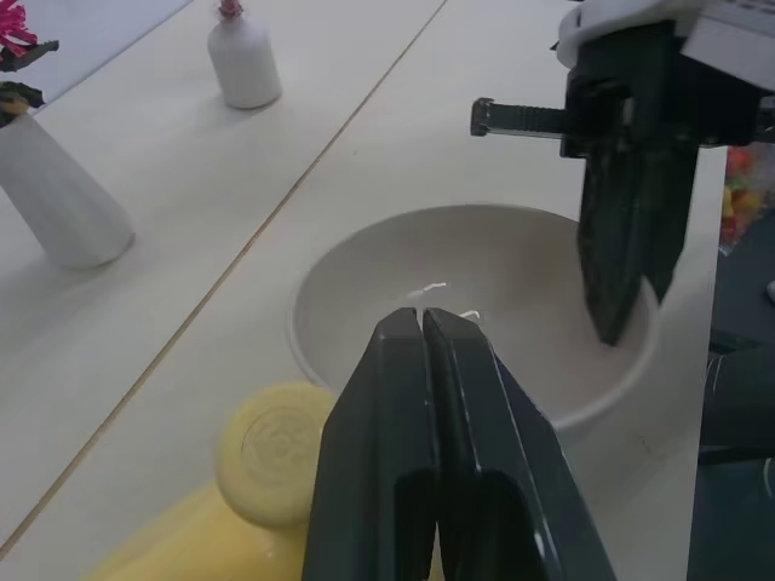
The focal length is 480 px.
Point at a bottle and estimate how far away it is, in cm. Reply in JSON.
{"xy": [237, 42], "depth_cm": 45.7}
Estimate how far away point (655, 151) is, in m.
0.155
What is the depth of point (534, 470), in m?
0.059
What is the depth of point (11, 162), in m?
0.321
